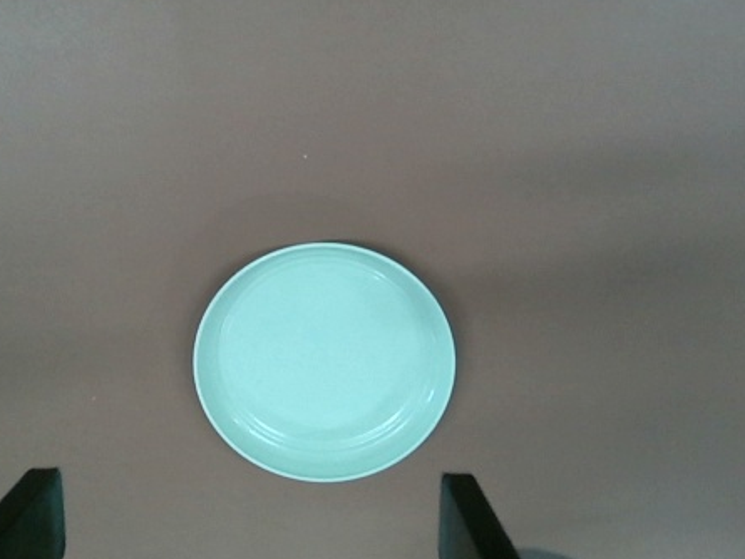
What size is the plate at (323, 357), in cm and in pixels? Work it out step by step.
Actual span ≈ 19.7 cm
Edge pixels: (195, 362), (454, 362)
Apparent span = 454 − 195 = 259 px
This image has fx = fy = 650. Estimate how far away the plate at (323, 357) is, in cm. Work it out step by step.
Depth = focal length × actual span / apparent span = 650 × 19.7 / 259 = 49.4 cm
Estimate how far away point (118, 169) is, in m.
0.47
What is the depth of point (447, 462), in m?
0.54
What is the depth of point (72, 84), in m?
0.46
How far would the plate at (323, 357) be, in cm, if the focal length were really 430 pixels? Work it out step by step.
Depth = focal length × actual span / apparent span = 430 × 19.7 / 259 = 32.7 cm
